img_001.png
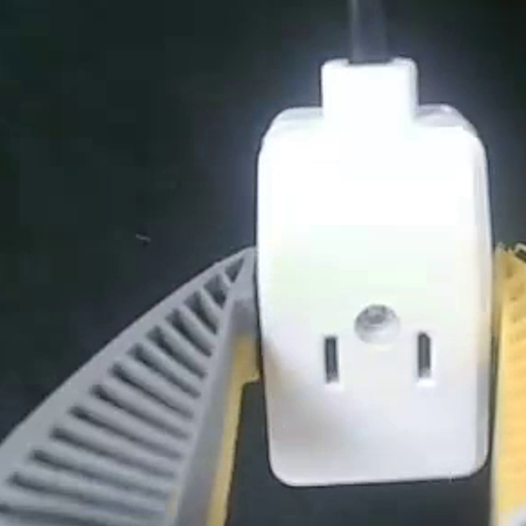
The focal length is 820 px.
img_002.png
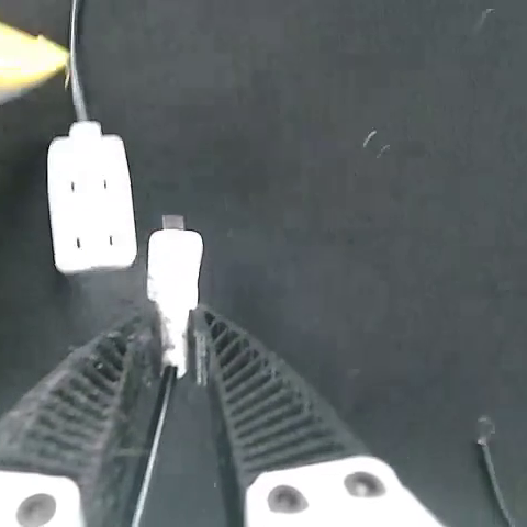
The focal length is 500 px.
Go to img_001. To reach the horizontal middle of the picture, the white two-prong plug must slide left.
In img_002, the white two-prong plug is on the left.
